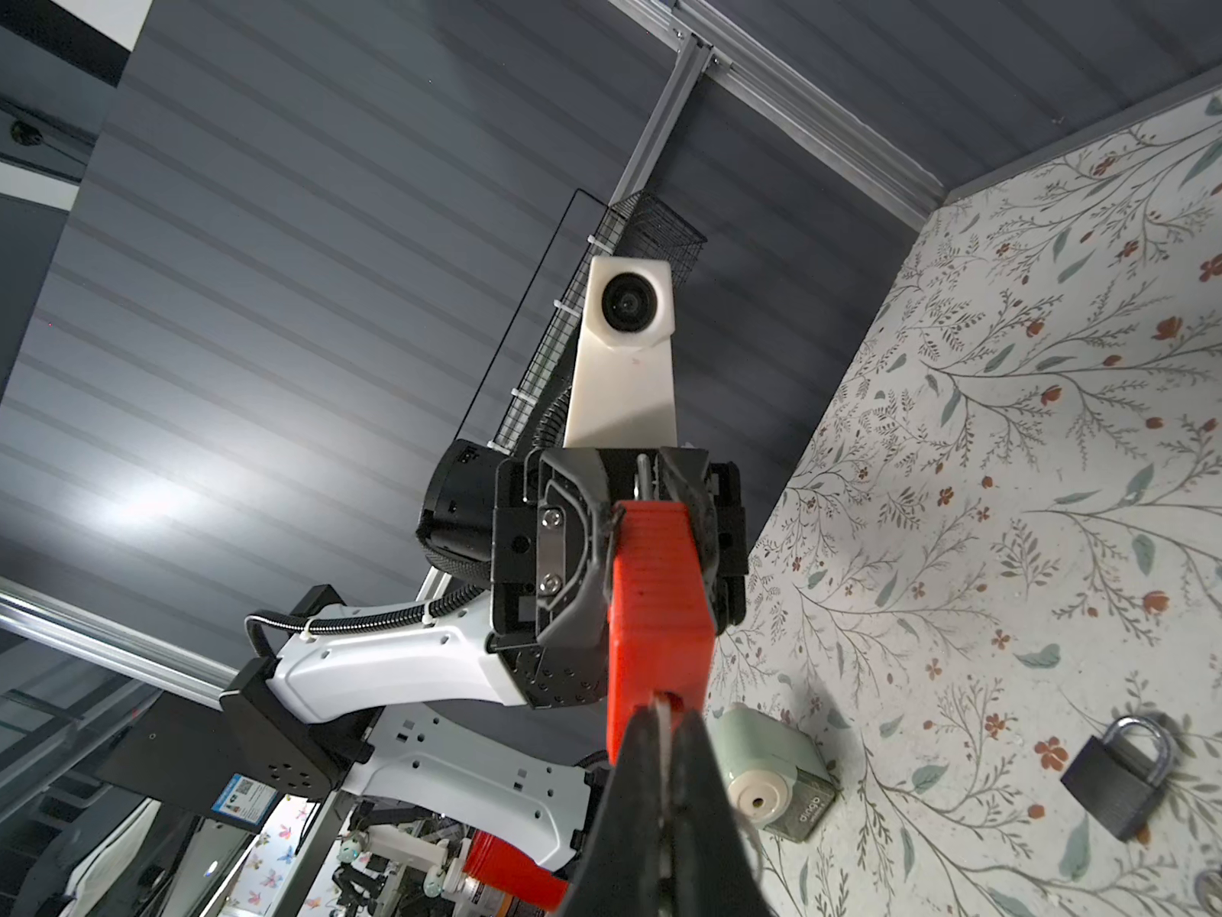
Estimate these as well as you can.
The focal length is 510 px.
### If the image were cropped to keep only x < width / 2, would the black padlock be cut out?
Yes

### Which side edge of the image, right or left, would the black padlock reach first if pushed sideways along the shortest route out?
Right

